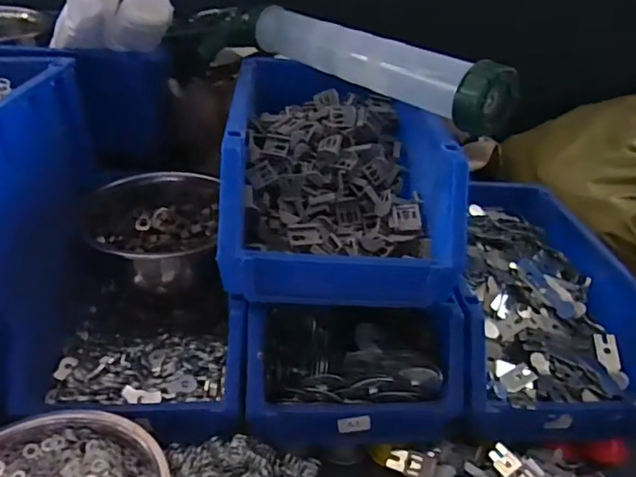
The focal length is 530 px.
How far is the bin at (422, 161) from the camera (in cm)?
52.5
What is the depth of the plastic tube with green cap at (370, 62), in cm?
57.9
